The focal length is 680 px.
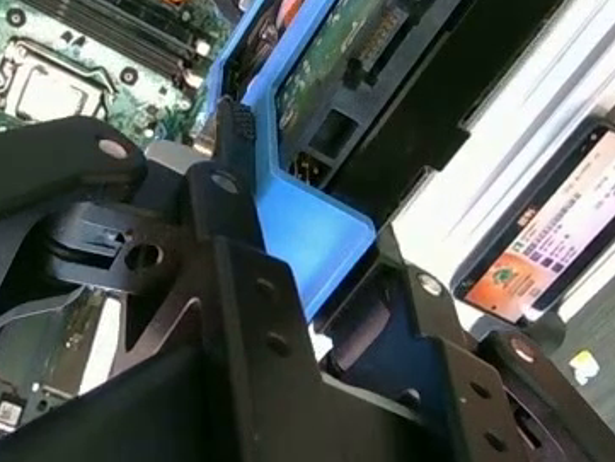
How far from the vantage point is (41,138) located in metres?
0.097

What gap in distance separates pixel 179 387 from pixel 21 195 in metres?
0.033

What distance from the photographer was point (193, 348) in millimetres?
83

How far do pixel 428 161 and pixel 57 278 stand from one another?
0.071 m

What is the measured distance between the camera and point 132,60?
1.321 ft

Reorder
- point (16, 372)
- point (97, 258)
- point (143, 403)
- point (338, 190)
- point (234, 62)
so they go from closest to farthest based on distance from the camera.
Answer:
point (143, 403) < point (97, 258) < point (338, 190) < point (234, 62) < point (16, 372)

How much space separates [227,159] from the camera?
12.9cm

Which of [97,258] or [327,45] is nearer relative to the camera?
[97,258]

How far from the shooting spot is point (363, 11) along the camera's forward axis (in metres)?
0.126

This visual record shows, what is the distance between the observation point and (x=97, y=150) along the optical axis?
0.335 feet

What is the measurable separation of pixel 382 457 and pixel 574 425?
0.131 feet

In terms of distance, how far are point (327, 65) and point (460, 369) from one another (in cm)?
6.4

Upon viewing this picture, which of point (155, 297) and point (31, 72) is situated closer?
point (155, 297)

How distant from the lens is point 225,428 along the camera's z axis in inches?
2.73

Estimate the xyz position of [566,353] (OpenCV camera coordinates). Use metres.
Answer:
(0.639, 0.304, 1.743)

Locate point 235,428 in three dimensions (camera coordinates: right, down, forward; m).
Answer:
(-0.007, 0.020, 0.067)

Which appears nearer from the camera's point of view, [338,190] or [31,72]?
[338,190]

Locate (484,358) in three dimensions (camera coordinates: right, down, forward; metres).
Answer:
(0.030, 0.022, 0.119)

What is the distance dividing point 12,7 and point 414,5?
0.339 meters

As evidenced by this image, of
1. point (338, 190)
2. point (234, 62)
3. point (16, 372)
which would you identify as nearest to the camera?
point (338, 190)

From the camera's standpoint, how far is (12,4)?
382 millimetres

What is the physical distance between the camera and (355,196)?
13.5 centimetres

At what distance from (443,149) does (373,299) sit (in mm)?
31
